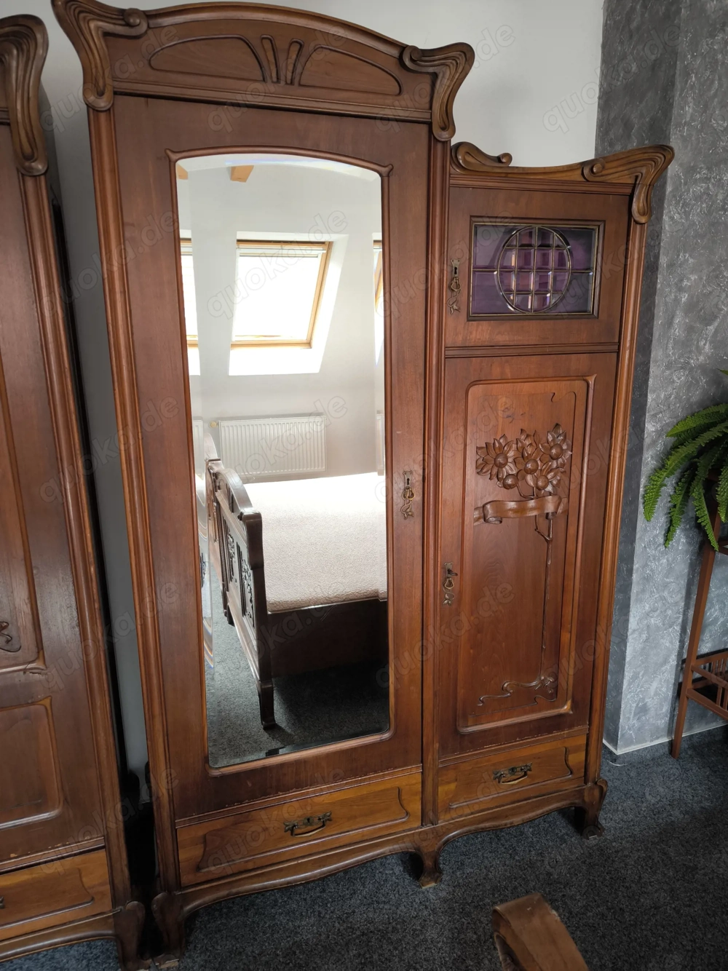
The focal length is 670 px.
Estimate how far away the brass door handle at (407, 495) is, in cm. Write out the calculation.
Edges: (409, 471), (406, 518)
Physical size ≈ 11.7 cm
Apparent size = sqrt((409 - 406)^2 + (518 - 471)^2) = 47 px
Distance = focal length * physical size / apparent size = 670 * 11.7 / 47 = 166.8 cm
